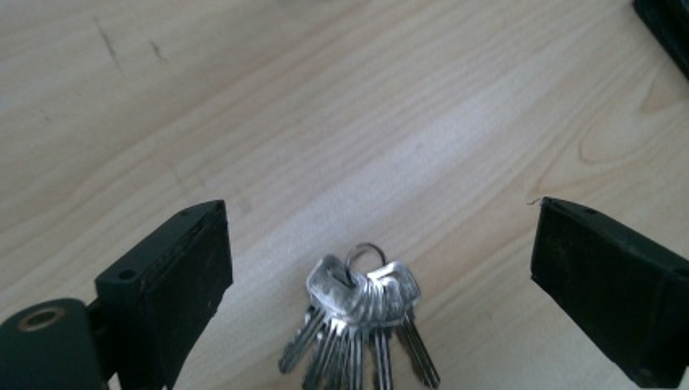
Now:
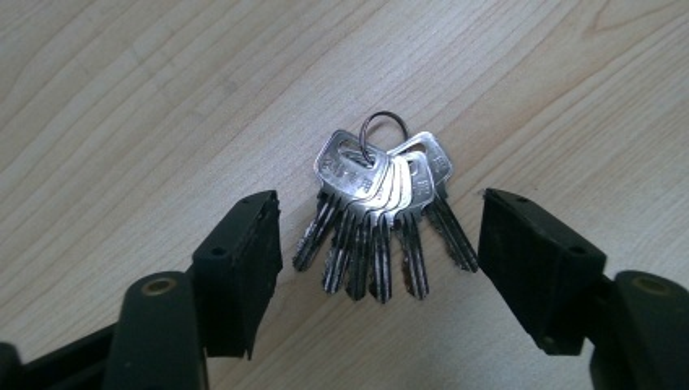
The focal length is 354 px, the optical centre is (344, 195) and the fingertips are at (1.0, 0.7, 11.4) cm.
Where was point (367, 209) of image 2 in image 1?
[346, 323]
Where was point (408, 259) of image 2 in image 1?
[378, 371]
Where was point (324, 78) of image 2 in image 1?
[322, 210]
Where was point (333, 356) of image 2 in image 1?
out of view
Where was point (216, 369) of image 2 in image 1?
out of view
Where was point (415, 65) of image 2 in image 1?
[396, 206]
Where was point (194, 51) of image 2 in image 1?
[222, 177]
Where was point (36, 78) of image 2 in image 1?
[94, 186]
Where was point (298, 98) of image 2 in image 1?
[299, 223]
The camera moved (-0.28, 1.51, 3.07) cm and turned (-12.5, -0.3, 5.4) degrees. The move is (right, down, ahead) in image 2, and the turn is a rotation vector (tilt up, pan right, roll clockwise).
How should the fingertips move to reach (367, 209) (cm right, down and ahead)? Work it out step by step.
Match in image 1: (346, 323)
Lens distortion: small
Without the rotation = (346, 323) rotated by (12.5, 0.3, -5.4) degrees = (356, 240)
Disparity in y = 240 − 209 = 31 px
Pixels from centre = 240 − 195 = 45 px
Depth = (focal length × move down − pixels from centre × move ahead) / disparity = (354 × 1.51 − 45 × 3.07) / 31 = (534.54 − 138.15) / 31 = 396.39 / 31 = 12.8 cm
Right of the camera = (x − centre x) × depth / focal length = (367 − 344) × 12.8 / 354 = 0.8 cm
Down from the camera = (y − centre y) × depth / focal length = (209 − 195) × 12.8 / 354 = 0.5 cm
From the fingertips = (right, down, depth) − fingertips = (0.8, 0.5, 12.8) − (1.0, 0.7, 11.4) = (-0.2, -0.2, 1.4) cm
Between the fingers? maybe
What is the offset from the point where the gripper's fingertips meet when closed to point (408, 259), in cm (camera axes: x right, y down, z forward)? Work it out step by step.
Match in image 1: (378, 371)
Lens distortion: small, but the parallax is too slight for a reliable depth
Estimated depth ≈ 12.6 cm
Right of the camera = (x − centre x) × depth / focal length = (408 − 344) × 12.6 / 354 = 2.3 cm
Down from the camera = (y − centre y) × depth / focal length = (259 − 195) × 12.6 / 354 = 2.3 cm
From the fingertips = (right, down, depth) − fingertips = (2.3, 2.3, 12.6) − (1.0, 0.7, 11.4) = (1.3, 1.6, 1.2) cm
Between the fingers? no
